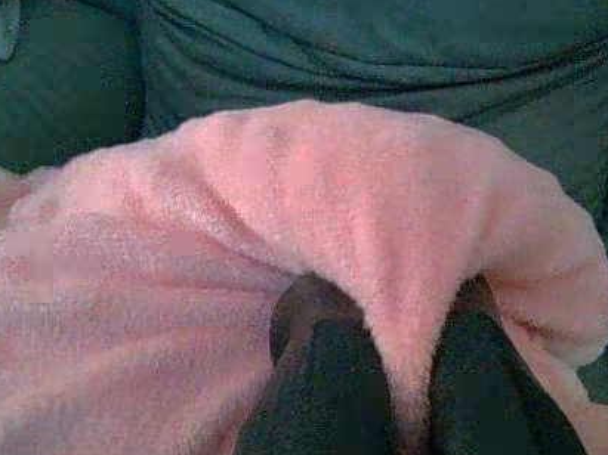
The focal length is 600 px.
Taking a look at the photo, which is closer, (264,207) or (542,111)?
(264,207)

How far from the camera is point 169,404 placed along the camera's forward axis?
91mm

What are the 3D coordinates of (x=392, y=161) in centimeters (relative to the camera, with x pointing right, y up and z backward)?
(1.4, 1.0, -9.2)

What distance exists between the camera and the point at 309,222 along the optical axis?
91 mm

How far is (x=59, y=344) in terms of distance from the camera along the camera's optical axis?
0.100 meters

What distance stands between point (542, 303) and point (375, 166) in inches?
1.75

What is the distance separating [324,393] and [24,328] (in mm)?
62

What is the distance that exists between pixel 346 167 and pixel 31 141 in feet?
1.706

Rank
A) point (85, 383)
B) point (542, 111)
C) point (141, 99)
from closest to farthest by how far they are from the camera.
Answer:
point (85, 383) < point (542, 111) < point (141, 99)

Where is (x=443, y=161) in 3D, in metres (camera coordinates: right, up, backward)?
(0.022, 0.010, -0.094)

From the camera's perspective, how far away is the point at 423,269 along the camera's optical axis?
77 millimetres

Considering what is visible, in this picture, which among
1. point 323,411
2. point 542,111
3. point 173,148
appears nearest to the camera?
point 323,411

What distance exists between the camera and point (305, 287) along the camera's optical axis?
0.282ft

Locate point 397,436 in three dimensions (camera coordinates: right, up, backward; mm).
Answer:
(11, -24, -66)

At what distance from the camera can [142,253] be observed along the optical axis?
0.361 feet

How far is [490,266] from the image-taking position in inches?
3.59

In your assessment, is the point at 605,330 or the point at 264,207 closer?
the point at 264,207

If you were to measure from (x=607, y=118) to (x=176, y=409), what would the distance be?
0.521 meters

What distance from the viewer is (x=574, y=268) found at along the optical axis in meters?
0.113

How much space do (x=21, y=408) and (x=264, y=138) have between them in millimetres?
58

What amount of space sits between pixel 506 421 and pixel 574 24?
0.502 m

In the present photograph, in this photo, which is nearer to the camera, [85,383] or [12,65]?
[85,383]

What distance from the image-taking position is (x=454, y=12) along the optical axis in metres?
0.481
